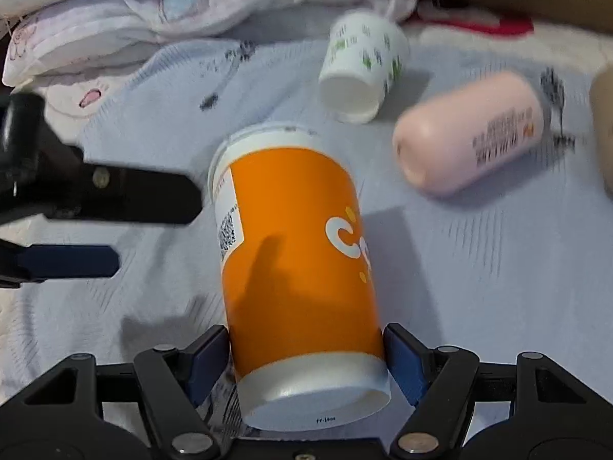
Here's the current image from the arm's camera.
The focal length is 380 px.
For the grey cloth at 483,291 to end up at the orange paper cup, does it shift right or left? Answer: Left
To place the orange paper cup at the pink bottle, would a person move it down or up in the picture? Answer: Up
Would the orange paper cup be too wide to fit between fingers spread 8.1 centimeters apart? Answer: No
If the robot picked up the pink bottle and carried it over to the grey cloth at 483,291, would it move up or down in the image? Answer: Down
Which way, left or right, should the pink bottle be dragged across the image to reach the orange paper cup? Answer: Left
